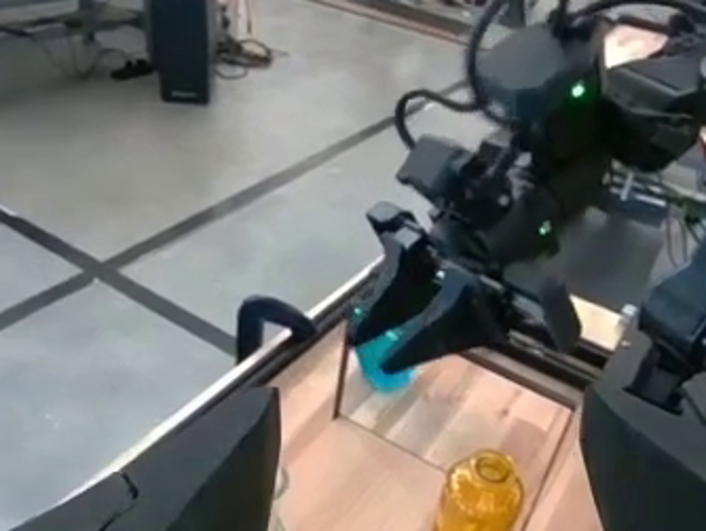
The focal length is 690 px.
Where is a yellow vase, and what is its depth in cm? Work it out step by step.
Pixel: (485, 491)
Endpoints: (439, 501), (515, 520)
Size in pixels = sqrt((515 - 439)**2 + (520 - 501)**2) = 78 px
True size ~ 5.8 cm
Distance from the camera = focal length * true size / size in pixels = 690 * 5.8 / 78 = 51.3 cm
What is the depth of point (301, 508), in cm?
57.3
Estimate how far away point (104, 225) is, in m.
2.58
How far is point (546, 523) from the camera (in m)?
0.64
